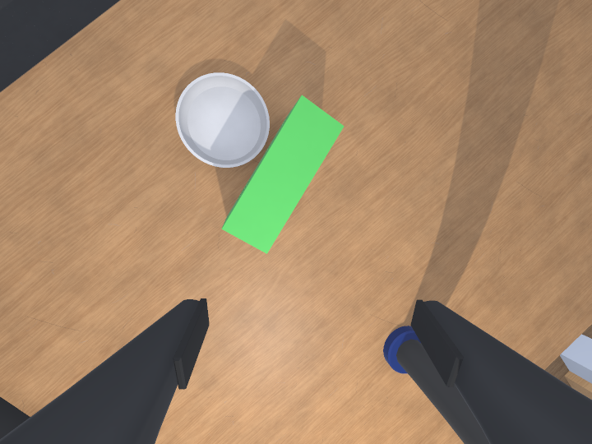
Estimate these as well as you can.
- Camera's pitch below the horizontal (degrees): 76 degrees
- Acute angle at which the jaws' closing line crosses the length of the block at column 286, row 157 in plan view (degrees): 59 degrees
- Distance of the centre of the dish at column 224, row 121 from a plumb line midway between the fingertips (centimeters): 13.8 cm
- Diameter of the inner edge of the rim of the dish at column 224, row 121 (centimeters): 12.3 cm
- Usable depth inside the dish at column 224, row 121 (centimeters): 2.0 cm
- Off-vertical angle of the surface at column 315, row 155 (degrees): 90 degrees
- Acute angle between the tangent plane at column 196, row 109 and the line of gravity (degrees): 90 degrees
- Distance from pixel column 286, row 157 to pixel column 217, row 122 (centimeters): 15.0 cm
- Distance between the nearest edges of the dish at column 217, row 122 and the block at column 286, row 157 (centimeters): 0.7 cm
